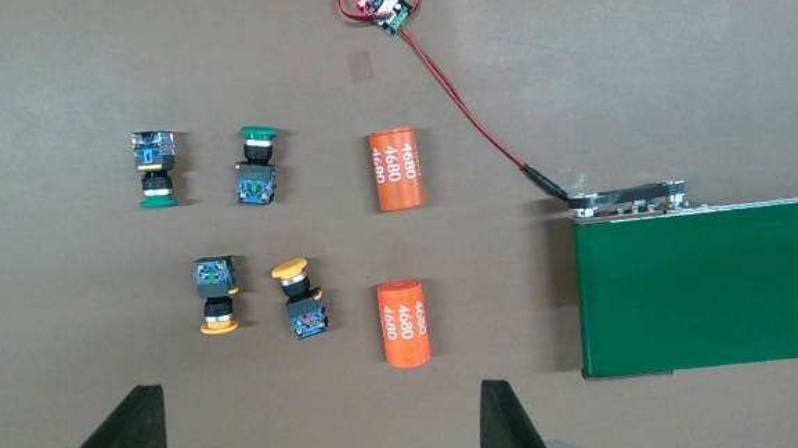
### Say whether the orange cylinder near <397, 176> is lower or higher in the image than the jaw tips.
higher

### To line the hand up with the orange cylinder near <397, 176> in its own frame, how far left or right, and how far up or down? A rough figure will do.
right: 5 centimetres and up: 5 centimetres

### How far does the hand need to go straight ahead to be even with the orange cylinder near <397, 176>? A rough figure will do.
37 centimetres

